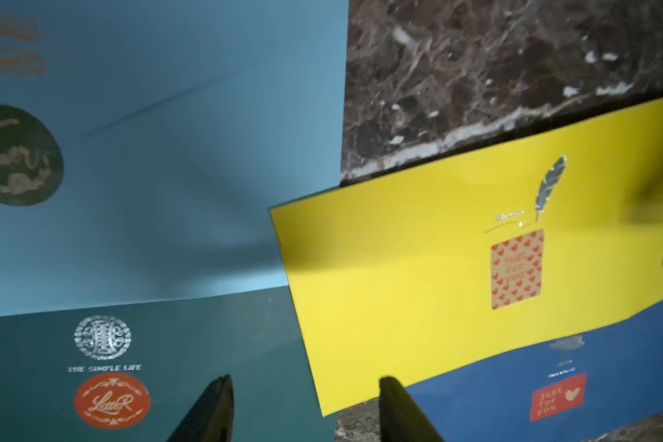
The round green sticker stays where it is. Does the yellow envelope need to be moved left or right to reach it?
left

Is the round green sticker positioned nearer to the camera than the yellow envelope, or farther away from it? Answer with closer or farther.
closer

